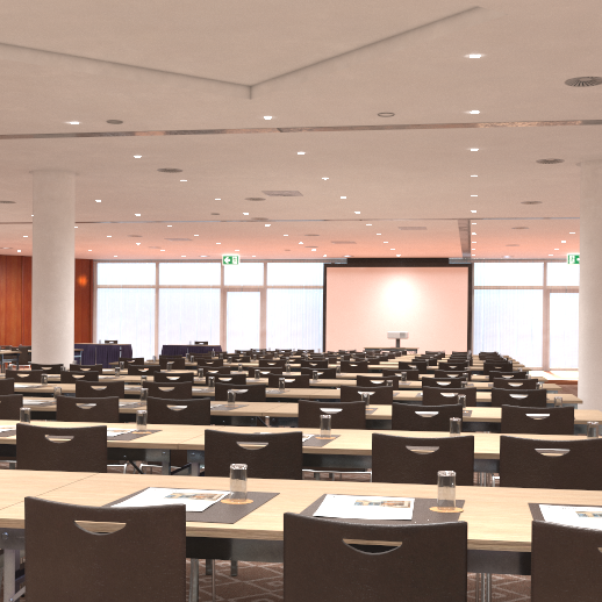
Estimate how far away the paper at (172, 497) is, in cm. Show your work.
Edge pixels: (115, 504), (228, 492)
Real size ≈ 36.0 cm
Size in the image = √((228 − 115)² + (504 − 492)²) = 114 px
Focal length ≈ 1030 px
Depth = focal length × real size ÷ size in the image = 1030 × 36.0 ÷ 114 = 325.3 cm
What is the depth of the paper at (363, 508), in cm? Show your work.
Edge pixels: (320, 505), (413, 509)
Real size ≈ 28.6 cm
Size in the image = √((413 − 320)² + (509 − 505)²) = 93 px
Depth = focal length × real size ÷ size in the image = 1030 × 28.6 ÷ 93 = 316.8 cm
